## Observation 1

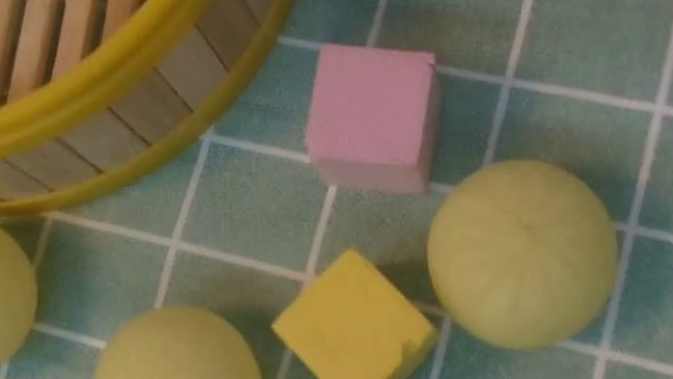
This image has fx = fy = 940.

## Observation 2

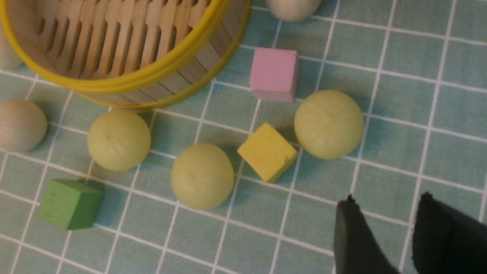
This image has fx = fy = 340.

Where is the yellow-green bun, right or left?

right

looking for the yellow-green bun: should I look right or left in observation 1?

right

